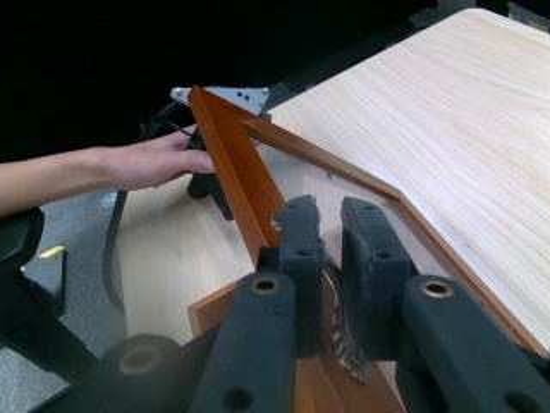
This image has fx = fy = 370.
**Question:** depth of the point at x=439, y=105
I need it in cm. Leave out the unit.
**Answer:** 43.9

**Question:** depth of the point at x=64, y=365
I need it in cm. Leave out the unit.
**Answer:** 53.5

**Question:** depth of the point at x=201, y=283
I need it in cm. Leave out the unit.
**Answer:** 39.2

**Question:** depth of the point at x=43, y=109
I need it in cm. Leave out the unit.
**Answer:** 72.9

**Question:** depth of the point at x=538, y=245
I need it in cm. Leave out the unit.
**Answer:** 30.1

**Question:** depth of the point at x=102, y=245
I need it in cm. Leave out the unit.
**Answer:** 149.9

